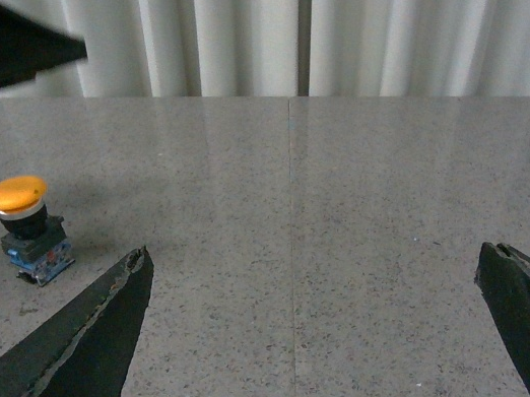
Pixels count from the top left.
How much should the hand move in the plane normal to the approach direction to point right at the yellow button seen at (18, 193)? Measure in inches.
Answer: Move the gripper 7.0 in to the left and 3.2 in down.
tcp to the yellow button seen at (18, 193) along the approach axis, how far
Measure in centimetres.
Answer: 14.9 cm from the fingertips.
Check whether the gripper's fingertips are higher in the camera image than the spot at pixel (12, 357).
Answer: Yes.
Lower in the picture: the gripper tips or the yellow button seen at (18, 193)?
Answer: The gripper tips are lower in the picture.
